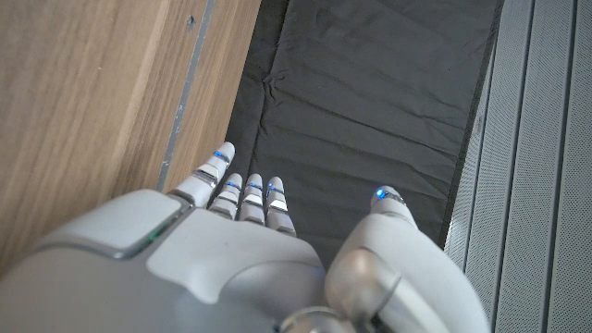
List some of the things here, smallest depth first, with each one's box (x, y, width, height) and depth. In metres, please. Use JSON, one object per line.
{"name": "black fabric sheet", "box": [227, 0, 273, 265], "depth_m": 0.687}
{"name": "grey perforated metal panel", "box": [465, 0, 68, 321], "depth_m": 1.327}
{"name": "grey perforated metal panel", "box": [445, 53, 48, 216], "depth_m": 1.464}

